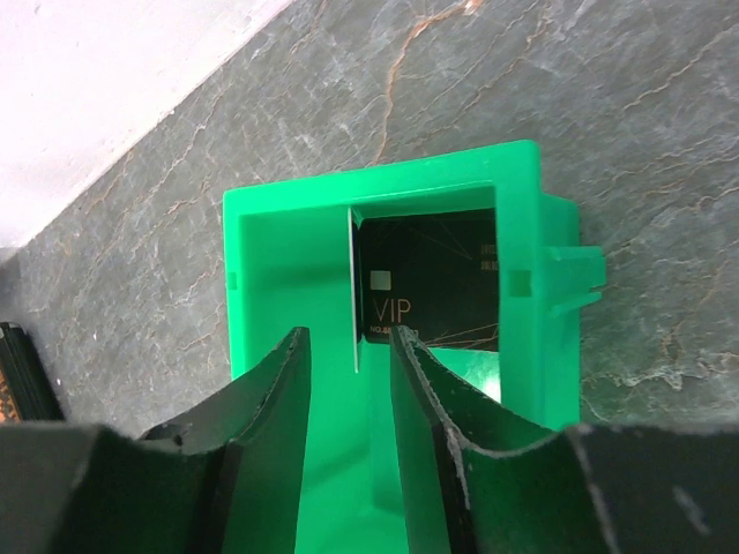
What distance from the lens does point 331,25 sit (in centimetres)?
25.3

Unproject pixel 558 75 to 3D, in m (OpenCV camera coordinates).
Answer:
(0.072, -0.077, 0.191)

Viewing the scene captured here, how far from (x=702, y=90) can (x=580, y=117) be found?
0.038m

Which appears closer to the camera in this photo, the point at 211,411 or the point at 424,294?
the point at 211,411

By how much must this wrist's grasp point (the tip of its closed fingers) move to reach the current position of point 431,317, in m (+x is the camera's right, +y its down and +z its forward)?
(0.030, -0.002, 0.046)

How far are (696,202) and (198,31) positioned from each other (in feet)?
0.862

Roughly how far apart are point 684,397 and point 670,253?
50mm

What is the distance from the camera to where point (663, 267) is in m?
0.174

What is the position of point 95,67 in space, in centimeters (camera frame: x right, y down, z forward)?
(-16.2, -12.4, 28.8)

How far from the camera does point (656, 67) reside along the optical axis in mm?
172

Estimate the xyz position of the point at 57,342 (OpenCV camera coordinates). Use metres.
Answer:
(-0.306, 0.064, 0.475)

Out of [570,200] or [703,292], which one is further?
[570,200]

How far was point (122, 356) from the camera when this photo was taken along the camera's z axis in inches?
15.69

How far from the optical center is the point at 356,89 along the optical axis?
24.7 centimetres

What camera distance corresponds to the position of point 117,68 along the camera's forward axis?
0.294m

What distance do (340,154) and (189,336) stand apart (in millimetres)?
174

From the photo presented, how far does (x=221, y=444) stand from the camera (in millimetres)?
60

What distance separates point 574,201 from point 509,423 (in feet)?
0.443

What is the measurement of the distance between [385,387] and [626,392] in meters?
0.103

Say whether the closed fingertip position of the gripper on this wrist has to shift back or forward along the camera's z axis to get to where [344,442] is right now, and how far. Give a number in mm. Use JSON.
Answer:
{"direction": "forward", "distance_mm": 80}

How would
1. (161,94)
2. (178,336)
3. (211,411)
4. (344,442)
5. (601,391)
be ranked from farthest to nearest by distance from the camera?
(178,336), (161,94), (344,442), (601,391), (211,411)

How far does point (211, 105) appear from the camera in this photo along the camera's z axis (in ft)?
1.029

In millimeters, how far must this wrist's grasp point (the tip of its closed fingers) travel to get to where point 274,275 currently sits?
55

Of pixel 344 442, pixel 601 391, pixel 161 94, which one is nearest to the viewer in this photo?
pixel 601 391

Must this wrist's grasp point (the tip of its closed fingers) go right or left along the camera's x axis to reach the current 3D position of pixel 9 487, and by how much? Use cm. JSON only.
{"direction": "left", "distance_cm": 1.7}

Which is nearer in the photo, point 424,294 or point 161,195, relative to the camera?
point 424,294

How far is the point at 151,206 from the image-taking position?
361mm
